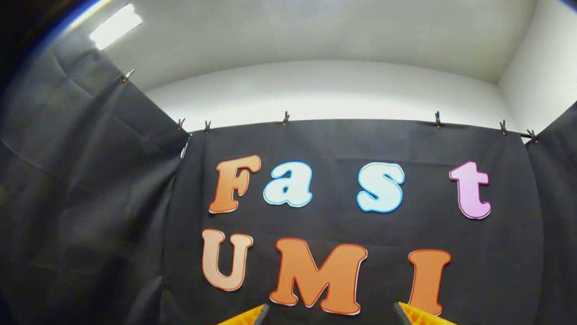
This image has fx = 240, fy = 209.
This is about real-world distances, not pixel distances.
[request] Kindly provide the distance between point [516, 114] and point [326, 120]. Tell me briefly.
[reply] My estimate is 76 inches.
[request] Does the camera see point [190, 288] from a shorter distance than point [473, 264]?
[reply] No
[request] What's the camera's distance to point [330, 297]? Tell me briefly.
[reply] Depth: 26 inches.
[request] What's the distance from my viewpoint to point [516, 114]? Tell me briefly.
[reply] I'd say 56 inches.
[request] Okay, point [290, 101] versus point [483, 213]: which one's closer to the camera? Tell me briefly.
[reply] Point [483, 213] is in front.
[request] What's the length of the vector from point [290, 101] to point [483, 213]? Tell me briefly.
[reply] Roughly 64 inches in a straight line.
[request] Please compute the straight-line distance between point [330, 297] and point [190, 288]. Tell me briefly.
[reply] Looks like 24 inches.
